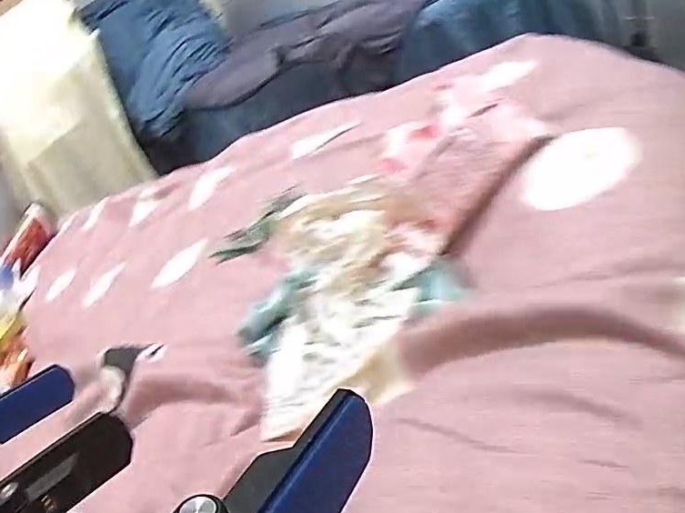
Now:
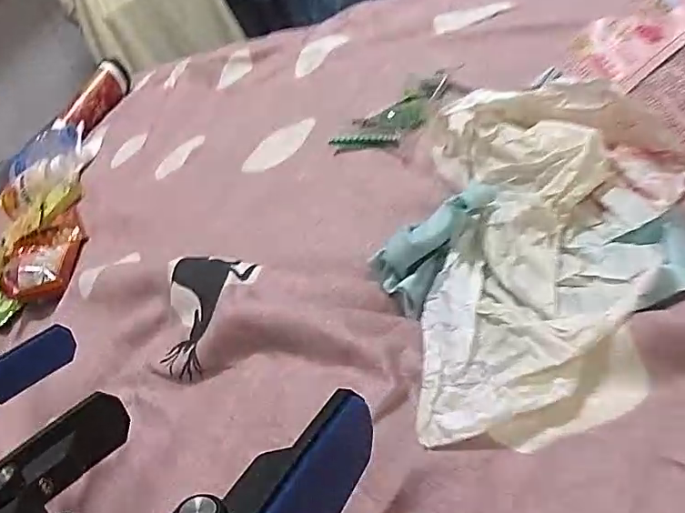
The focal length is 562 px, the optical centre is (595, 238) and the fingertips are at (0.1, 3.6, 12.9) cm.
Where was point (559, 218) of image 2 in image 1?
[354, 280]
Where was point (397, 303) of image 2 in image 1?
[258, 358]
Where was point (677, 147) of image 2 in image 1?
[445, 214]
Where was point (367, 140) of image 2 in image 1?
[239, 249]
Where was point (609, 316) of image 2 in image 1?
[383, 338]
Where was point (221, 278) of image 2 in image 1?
[136, 357]
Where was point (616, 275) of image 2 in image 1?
[393, 313]
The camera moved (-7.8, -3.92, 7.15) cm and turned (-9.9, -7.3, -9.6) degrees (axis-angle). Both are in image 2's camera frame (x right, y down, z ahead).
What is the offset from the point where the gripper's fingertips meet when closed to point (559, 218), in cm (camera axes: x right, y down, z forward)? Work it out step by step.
Same point in image 1: (354, 280)
Lens distortion: too large to triangulate
Depth ≈ 23.0 cm
Right of the camera = (x - centre x) × depth / focal length = (559 - 595) × 23.0 / 562 = -1.5 cm
Down from the camera = (y - centre y) × depth / focal length = (218 - 238) × 23.0 / 562 = -0.8 cm
Offset = (right, down, depth) - fingertips = (-1.5, -0.8, 23.0) - (0.1, 3.6, 12.9) = (-1.6, -4.4, 10.1) cm
Between the fingers? no
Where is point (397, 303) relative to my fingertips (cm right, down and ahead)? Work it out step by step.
Same point in image 1: (258, 358)
Lens distortion: too large to triangulate
Depth ≈ 23.9 cm
Right of the camera ≈ -8.9 cm
Down from the camera ≈ 2.9 cm
Offset = (right, down, depth) - fingertips = (-8.9, 2.9, 23.9) - (0.1, 3.6, 12.9) = (-9.0, -0.7, 11.0) cm
Between the fingers? no
